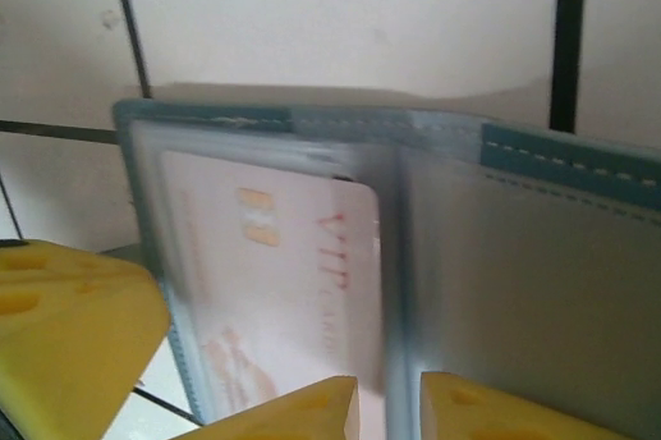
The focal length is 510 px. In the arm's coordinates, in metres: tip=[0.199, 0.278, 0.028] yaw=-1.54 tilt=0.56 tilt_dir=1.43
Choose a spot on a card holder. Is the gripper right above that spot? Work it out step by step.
Card holder: pixel (601, 282)
Where the gripper would land: (419, 364)
Gap right in the image ≈ 0.032 m
Gap up in the image ≈ 0.026 m
Image right, in the arm's axes = (cos(yaw), sin(yaw)) = (cos(-1.54), sin(-1.54)) = (0.031, -1.000)
Image up, in the arm's axes = (-sin(yaw), cos(yaw)) = (1.000, 0.031)
Move = gap right · image right + gap up · image up = 0.032 · (0.031, -1.000) + 0.026 · (1.000, 0.031) = (0.027, -0.031) m
Goal = tip + move = (0.199, 0.278) + (0.027, -0.031) = (0.226, 0.247) m
Length of the move = √(0.027² + (-0.031)²) = 0.041 m
Lined up (within 0.02 m)? 0.041 ≥ 0.02, so no
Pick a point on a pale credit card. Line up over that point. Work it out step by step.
Pale credit card: pixel (278, 246)
Where the gripper would land: (419, 364)
Gap right in the image ≈ -0.033 m
Gap up in the image ≈ 0.019 m
Image right, in the arm's axes = (cos(yaw), sin(yaw)) = (cos(-1.54), sin(-1.54)) = (0.031, -1.000)
Image up, in the arm's axes = (-sin(yaw), cos(yaw)) = (1.000, 0.031)
Move = gap right · image right + gap up · image up = -0.033 · (0.031, -1.000) + 0.019 · (1.000, 0.031) = (0.018, 0.034) m
Goal = tip + move = (0.199, 0.278) + (0.018, 0.034) = (0.217, 0.312) m
Length of the move = √(0.018² + 0.034²) = 0.038 m
Lined up before the move (within 0.02 m)? 0.038 ≥ 0.02, so no
